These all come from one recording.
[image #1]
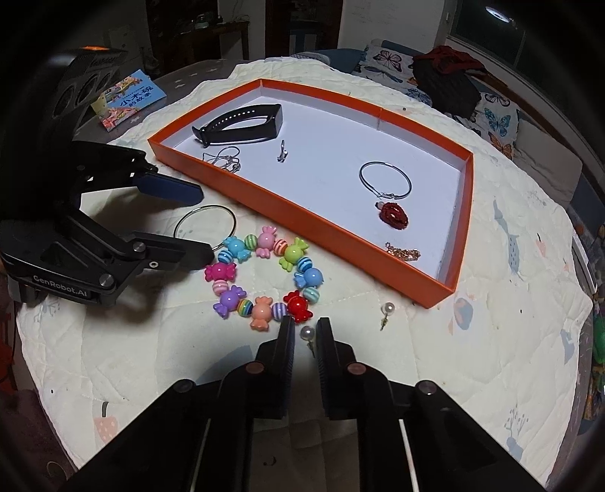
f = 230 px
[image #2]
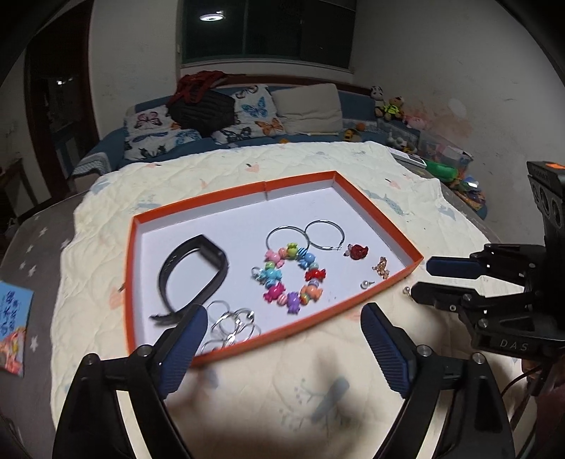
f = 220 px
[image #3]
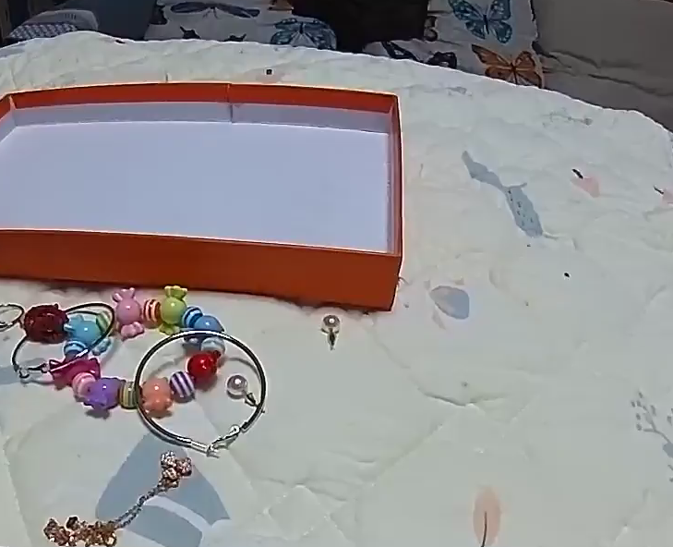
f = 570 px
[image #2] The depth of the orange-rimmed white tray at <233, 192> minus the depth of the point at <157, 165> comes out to -78 millimetres.
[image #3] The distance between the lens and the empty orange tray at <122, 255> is 237 millimetres.
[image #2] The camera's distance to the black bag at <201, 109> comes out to 1239 millimetres.
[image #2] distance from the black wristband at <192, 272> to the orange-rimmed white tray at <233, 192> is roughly 117 millimetres
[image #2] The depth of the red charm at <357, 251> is 233 millimetres.
